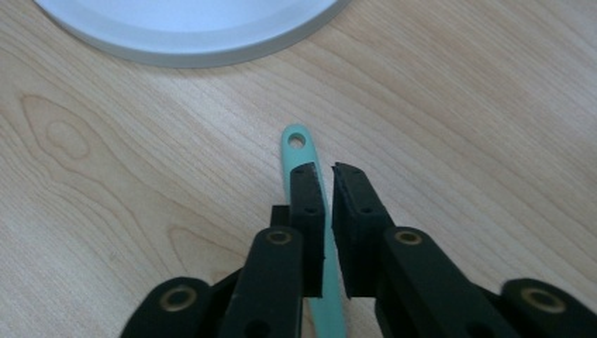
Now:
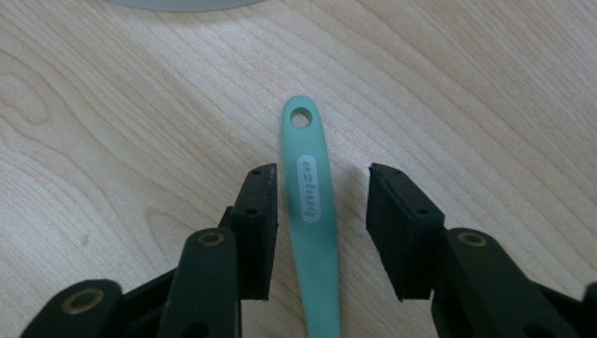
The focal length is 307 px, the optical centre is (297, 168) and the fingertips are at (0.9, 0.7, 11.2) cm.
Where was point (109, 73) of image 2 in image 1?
[139, 116]
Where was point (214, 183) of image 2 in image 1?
[227, 200]
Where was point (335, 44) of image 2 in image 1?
[320, 85]
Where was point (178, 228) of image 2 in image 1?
[195, 241]
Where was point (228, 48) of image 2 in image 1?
[236, 92]
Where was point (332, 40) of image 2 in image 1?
[317, 82]
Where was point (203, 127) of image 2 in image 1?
[217, 154]
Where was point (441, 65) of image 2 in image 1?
[405, 96]
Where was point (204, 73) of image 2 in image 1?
[217, 112]
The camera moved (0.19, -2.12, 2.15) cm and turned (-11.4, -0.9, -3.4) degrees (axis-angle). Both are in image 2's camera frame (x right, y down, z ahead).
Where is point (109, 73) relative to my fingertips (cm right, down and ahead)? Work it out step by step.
Match in image 1: (139, 116)
Lens distortion: small
Corrected for the turn = (139, 116) rotated by (11.4, 0.9, 3.4) degrees = (141, 41)
Parallax in x = 141 - 109 = 32 px
Pixels from centre = 141 - 297 = -156 px
Depth = (focal length · move right - pixels from centre · move ahead) / parallax = (307 · 0.19 - (-156) · 2.15) / 32 = (58.33 - (-335.4)) / 32 = 393.73 / 32 = 12.3 cm
Right of the camera = (x - centre x) · depth / focal length = (109 - 297) · 12.3 / 307 = -7.5 cm
Down from the camera = (y - centre y) · depth / focal length = (73 - 168) · 12.3 / 307 = -3.8 cm
From the fingertips = (right, down, depth) - fingertips = (-7.5, -3.8, 12.3) - (0.9, 0.7, 11.2) = (-8.4, -4.5, 1.1) cm
Between the fingers? no
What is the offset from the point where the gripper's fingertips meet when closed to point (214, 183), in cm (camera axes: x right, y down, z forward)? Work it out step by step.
Match in image 1: (227, 200)
Lens distortion: small
Corrected for the turn = (227, 200) rotated by (11.4, 0.9, 3.4) degrees = (232, 135)
Parallax in y = 135 - 183 = -48 px
Pixels from centre = 135 - 168 = -33 px
Depth = (focal length · move down - pixels from centre · move ahead) / parallax = (307 · (-2.12) - (-33) · 2.15) / (-48) = (-650.84 - (-70.95)) / (-48) = -579.89 / (-48) = 12.1 cm
Right of the camera = (x - centre x) · depth / focal length = (214 - 297) · 12.1 / 307 = -3.3 cm
Down from the camera = (y - centre y) · depth / focal length = (183 - 168) · 12.1 / 307 = 0.6 cm
From the fingertips = (right, down, depth) - fingertips = (-3.3, 0.6, 12.1) - (0.9, 0.7, 11.2) = (-4.2, -0.1, 0.9) cm
Between the fingers? maybe
